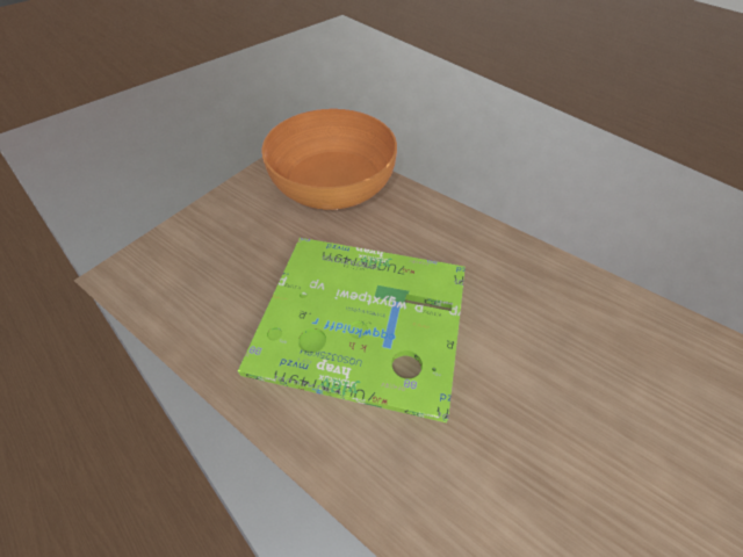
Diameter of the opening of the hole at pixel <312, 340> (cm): 3 centimeters
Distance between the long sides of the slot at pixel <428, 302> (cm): 1 centimeter
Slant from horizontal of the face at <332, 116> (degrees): 86 deg
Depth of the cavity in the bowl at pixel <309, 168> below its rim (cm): 5 centimeters
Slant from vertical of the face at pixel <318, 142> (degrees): 38 deg
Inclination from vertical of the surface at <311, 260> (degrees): 90 deg
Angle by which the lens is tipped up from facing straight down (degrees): 38 deg
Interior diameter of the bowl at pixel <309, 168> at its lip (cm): 16 centimeters
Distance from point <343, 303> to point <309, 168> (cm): 24 centimeters
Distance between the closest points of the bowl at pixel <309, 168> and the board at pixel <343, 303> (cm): 4 centimeters
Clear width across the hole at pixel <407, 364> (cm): 3 centimeters
